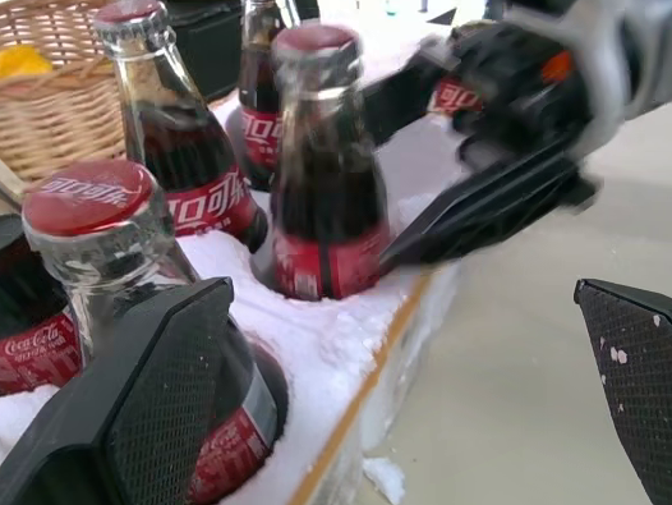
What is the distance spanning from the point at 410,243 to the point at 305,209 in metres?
0.047

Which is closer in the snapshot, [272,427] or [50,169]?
[272,427]

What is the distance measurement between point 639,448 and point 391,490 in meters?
0.168

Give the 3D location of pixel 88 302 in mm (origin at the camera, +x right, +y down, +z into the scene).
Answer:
(-59, 12, 122)

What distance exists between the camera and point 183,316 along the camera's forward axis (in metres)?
0.080

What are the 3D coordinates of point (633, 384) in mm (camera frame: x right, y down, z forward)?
(50, 22, 82)

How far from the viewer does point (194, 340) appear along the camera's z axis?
3.34 inches

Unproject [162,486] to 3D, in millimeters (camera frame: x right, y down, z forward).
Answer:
(-24, 32, 70)

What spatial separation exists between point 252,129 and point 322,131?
12.0 cm

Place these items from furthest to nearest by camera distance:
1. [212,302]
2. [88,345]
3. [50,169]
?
[50,169]
[88,345]
[212,302]

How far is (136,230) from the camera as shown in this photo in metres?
0.114

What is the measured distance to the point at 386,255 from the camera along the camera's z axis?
17.1 cm

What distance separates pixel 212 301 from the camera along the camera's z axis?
0.316 ft

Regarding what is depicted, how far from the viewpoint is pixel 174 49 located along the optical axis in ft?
0.696

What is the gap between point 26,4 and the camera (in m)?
0.490

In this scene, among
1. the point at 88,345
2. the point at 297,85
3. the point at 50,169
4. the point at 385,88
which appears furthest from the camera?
the point at 50,169

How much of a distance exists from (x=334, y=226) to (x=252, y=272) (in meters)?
0.048

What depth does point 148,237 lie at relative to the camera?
4.62 inches

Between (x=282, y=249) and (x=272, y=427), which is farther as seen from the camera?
(x=282, y=249)

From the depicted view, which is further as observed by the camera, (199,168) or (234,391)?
(199,168)

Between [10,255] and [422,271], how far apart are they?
142 millimetres

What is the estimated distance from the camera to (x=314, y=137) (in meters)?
0.178

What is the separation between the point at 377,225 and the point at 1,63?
44.4 centimetres
